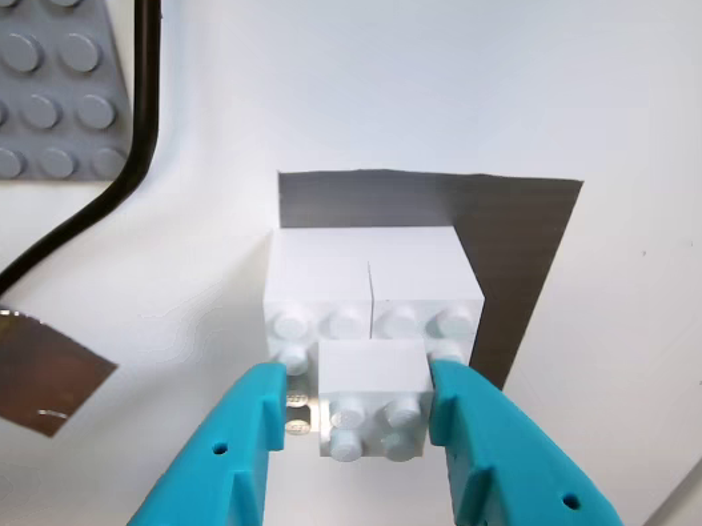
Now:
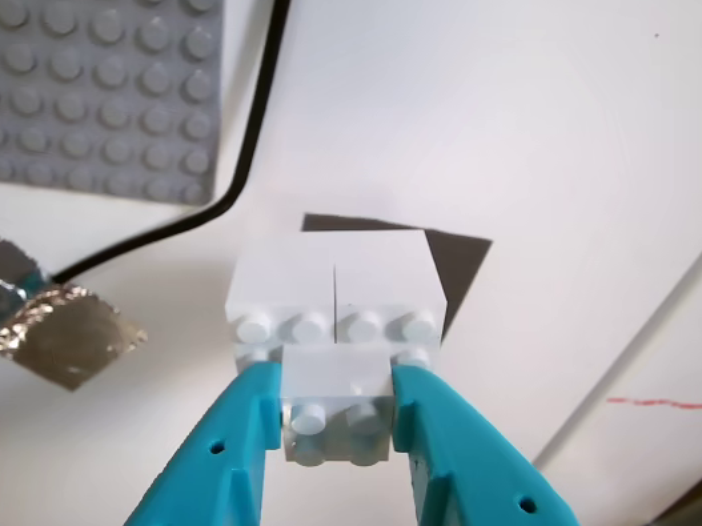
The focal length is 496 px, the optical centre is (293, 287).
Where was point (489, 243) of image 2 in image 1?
[578, 184]
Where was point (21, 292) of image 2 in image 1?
out of view
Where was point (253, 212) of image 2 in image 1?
[205, 180]
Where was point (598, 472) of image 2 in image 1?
out of view
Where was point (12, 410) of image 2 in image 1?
out of view
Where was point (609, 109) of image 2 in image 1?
out of view
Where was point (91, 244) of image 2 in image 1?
[6, 252]
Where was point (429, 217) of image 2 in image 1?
[476, 154]
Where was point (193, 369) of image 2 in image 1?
[187, 402]
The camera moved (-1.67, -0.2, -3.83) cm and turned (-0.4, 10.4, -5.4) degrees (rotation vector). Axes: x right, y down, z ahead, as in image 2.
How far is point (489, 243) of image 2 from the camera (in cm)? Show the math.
In image 1: (578, 184)
Lens distortion: small
Corrected for the turn = (578, 184) rotated by (0.4, -10.4, 5.4) degrees = (476, 210)
Disparity in y = 210 - 243 = -33 px
Pixels from centre = 210 - 287 = -77 px
Depth = (focal length × move down - pixels from centre × move ahead) / disparity = (496 × (-0.2) - (-77) × (-3.83)) / (-33) = (-99.2 - 294.91) / (-33) = -394.11 / (-33) = 11.9 cm
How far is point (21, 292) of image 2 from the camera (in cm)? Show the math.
In image 1: out of view, so can't triangulate
Depth by eye ≈ 12.0 cm
